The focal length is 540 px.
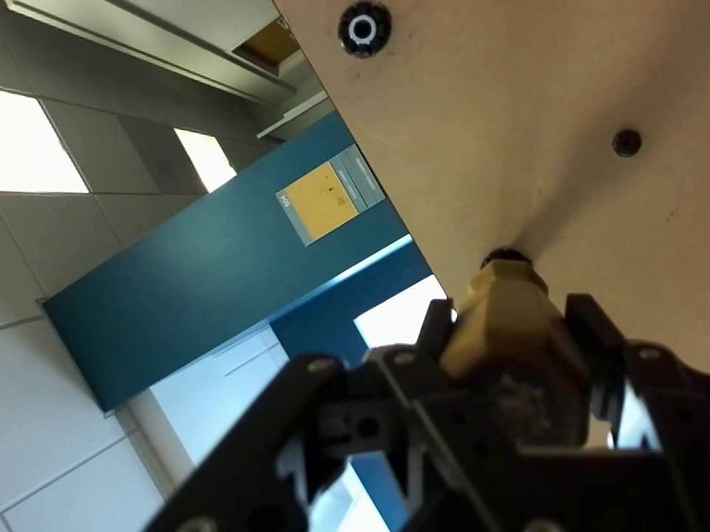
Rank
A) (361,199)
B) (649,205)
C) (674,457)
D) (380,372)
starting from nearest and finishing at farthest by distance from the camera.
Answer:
(674,457)
(380,372)
(649,205)
(361,199)

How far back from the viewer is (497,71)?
0.27m

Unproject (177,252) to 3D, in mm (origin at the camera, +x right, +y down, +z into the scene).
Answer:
(-610, -47, 1947)

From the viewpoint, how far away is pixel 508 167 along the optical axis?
0.27 meters

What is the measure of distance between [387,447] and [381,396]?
1.2 centimetres

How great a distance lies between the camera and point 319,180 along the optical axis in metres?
1.83

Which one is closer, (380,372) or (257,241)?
(380,372)

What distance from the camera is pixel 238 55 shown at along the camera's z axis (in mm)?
3655

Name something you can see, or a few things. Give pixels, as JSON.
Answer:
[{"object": "faceted handle", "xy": [506, 333]}]

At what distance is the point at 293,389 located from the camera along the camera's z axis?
0.371ft

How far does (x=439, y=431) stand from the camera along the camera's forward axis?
0.09 meters

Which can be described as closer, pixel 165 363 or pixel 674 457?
pixel 674 457

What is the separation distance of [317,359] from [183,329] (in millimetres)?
1951

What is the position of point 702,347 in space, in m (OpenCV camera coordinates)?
(0.175, 0.041, 0.259)

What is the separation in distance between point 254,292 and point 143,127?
70.42 inches

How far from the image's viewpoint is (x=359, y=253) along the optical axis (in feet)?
6.00

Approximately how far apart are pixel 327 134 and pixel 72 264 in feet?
3.95

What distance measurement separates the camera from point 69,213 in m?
2.40
